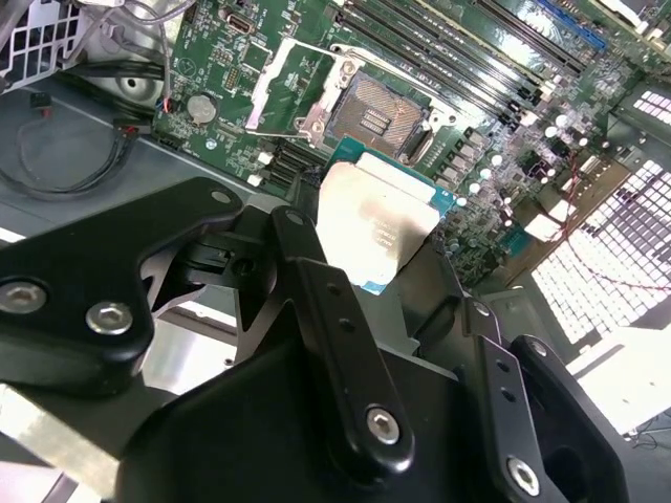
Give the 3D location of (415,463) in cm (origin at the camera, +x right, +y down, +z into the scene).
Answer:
(1.3, 3.5, 6.7)

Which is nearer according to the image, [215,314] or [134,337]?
[134,337]

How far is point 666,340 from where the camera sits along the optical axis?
22.0 cm

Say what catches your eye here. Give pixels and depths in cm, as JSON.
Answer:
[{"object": "cpu cover", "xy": [281, 88], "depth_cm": 28.8}]

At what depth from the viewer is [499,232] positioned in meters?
0.350

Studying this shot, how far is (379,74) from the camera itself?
0.278 m

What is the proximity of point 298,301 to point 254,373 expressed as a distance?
0.020 m

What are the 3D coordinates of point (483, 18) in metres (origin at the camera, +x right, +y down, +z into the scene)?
(0.093, -0.144, 0.257)

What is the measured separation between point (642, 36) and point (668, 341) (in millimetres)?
160

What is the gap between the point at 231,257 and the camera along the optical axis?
0.105m

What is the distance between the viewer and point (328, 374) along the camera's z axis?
2.66 inches

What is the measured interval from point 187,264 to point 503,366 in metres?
0.078

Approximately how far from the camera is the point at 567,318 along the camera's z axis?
280 mm

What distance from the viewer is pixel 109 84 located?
30.5cm

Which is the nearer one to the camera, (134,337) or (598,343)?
(134,337)

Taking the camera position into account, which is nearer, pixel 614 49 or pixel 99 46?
pixel 614 49

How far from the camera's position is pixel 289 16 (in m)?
0.262

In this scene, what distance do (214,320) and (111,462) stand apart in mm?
157
